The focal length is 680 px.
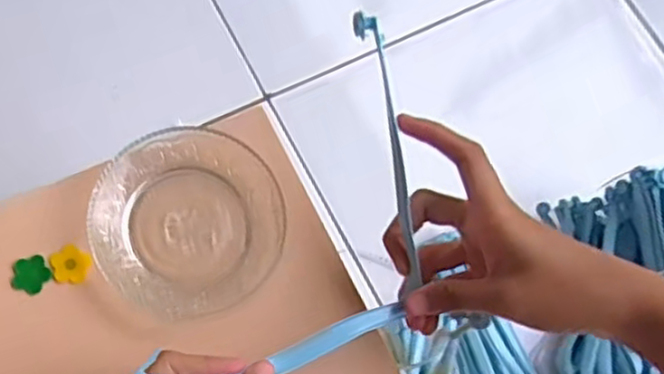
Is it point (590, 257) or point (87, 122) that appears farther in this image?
point (87, 122)

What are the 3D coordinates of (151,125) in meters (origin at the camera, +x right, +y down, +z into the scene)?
(-0.197, -0.067, 0.720)

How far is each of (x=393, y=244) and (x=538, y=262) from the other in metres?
0.075

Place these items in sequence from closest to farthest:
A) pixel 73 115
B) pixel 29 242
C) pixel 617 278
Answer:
pixel 617 278 < pixel 29 242 < pixel 73 115

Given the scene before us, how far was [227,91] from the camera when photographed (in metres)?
0.726

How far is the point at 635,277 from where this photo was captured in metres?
0.341

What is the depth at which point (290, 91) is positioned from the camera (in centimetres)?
72.2

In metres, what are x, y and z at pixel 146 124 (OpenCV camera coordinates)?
(-0.202, -0.068, 0.718)

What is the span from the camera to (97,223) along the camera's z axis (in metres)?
0.383

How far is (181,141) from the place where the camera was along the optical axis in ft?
1.353

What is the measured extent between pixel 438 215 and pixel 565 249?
2.58 inches

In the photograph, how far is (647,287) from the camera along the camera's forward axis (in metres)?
0.338

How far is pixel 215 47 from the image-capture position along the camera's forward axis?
0.731 meters

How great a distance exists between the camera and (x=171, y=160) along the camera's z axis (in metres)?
0.410

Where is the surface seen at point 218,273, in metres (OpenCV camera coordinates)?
(-0.069, 0.052, 0.401)

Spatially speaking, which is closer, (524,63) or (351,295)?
(351,295)

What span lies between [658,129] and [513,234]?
0.538 meters

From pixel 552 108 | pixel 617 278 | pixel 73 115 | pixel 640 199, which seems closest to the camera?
pixel 617 278

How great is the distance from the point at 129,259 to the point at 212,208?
60 millimetres

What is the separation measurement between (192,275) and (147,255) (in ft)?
0.097

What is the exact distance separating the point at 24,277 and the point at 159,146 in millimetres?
115

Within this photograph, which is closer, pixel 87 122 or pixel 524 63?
pixel 87 122

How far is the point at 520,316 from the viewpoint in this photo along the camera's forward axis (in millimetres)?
353
